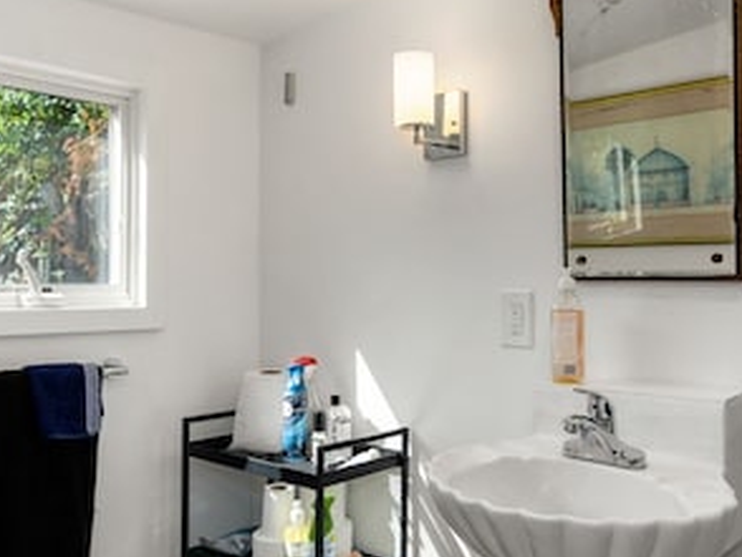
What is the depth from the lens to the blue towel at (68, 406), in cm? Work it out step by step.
Edges: (64, 363), (64, 440)
True span across the view ≈ 18.6 cm
Span in the image = 440 − 363 = 77 px
Focal length ≈ 760 px
Depth = focal length × true span / span in the image = 760 × 18.6 / 77 = 183.6 cm
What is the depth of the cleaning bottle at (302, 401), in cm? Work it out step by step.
Edges: (301, 357), (297, 459)
True span across the view ≈ 26.7 cm
Span in the image = √((301 − 297)² + (459 − 357)²) = 102 px
Depth = focal length × true span / span in the image = 760 × 26.7 / 102 = 198.9 cm
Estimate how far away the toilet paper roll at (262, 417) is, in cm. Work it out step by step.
Edges: (264, 369), (256, 454)
True span across the view ≈ 22.9 cm
Span in the image = √((264 − 256)² + (454 − 369)²) = 85 px
Depth = focal length × true span / span in the image = 760 × 22.9 / 85 = 204.8 cm
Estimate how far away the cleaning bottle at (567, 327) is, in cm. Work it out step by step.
Edges: (567, 268), (566, 385)
True span across the view ≈ 23.9 cm
Span in the image = √((567 − 566)² + (385 − 268)²) = 117 px
Depth = focal length × true span / span in the image = 760 × 23.9 / 117 = 155.2 cm
